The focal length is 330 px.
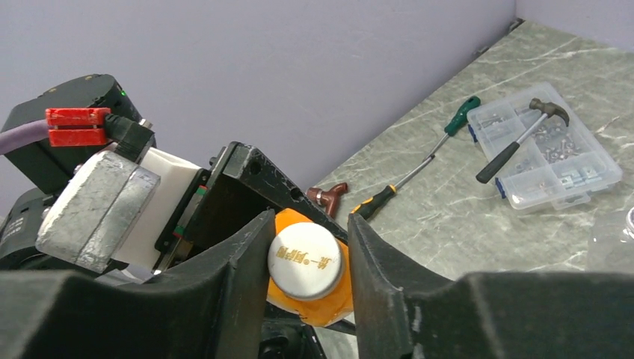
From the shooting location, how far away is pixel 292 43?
53.5cm

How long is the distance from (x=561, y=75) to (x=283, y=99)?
0.499 metres

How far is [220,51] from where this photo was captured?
19.52 inches

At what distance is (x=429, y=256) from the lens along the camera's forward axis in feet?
1.691

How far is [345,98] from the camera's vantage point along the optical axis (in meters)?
0.638

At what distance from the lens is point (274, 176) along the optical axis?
0.624 ft

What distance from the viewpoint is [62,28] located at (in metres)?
0.407

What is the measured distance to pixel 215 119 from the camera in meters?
0.554

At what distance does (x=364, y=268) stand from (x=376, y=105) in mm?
624

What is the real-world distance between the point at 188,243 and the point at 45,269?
0.372 feet

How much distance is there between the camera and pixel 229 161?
0.178 meters

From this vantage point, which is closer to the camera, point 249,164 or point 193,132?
point 249,164

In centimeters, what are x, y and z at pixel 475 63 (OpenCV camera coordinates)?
(32.3, -24.2, 68.1)

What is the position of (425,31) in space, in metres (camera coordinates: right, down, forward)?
(0.200, -0.286, 0.628)

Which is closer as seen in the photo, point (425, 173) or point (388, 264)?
point (388, 264)

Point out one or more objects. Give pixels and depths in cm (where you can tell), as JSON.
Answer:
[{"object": "clear parts box", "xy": [549, 153]}, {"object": "hammer", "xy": [523, 137], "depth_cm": 48.7}]

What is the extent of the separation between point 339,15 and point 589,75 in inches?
17.31

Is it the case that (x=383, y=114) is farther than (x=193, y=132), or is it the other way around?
(x=383, y=114)
